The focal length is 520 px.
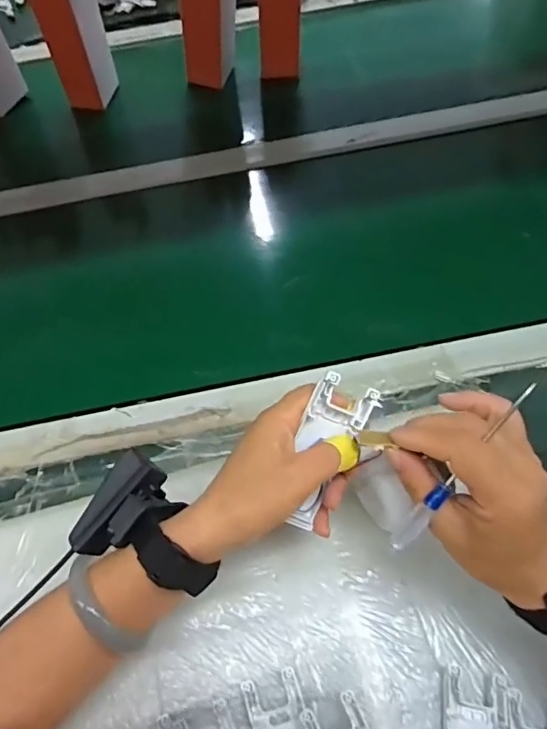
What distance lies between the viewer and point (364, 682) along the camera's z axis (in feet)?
1.20

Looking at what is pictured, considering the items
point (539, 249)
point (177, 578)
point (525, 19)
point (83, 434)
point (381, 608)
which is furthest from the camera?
point (525, 19)

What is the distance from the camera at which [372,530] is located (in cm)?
40.5

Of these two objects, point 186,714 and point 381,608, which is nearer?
point 186,714

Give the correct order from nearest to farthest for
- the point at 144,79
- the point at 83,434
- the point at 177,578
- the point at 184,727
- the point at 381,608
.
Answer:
the point at 177,578 < the point at 184,727 < the point at 381,608 < the point at 83,434 < the point at 144,79

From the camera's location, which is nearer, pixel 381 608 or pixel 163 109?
pixel 381 608

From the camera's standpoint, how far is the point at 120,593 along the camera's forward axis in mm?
315

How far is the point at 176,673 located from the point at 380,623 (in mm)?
153

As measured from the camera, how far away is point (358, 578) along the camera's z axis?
0.41 m

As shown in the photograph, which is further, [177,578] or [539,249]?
[539,249]

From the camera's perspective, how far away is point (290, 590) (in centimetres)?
39.6

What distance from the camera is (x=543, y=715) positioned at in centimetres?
36.3

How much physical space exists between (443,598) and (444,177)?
1.769 ft

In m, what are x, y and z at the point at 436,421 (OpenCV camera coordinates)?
(0.095, 0.035, 0.320)

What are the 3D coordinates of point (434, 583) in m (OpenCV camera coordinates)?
(0.118, 0.165, 0.400)

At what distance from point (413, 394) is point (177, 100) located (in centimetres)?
59.2

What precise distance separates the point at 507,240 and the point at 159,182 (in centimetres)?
44.3

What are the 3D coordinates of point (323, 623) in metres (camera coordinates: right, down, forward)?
(0.035, 0.192, 0.386)

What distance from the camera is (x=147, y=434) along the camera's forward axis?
0.47 metres

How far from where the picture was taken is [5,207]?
64.5cm

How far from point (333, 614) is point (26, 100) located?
2.633 ft

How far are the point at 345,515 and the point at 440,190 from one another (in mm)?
497

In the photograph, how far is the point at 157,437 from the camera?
468 millimetres
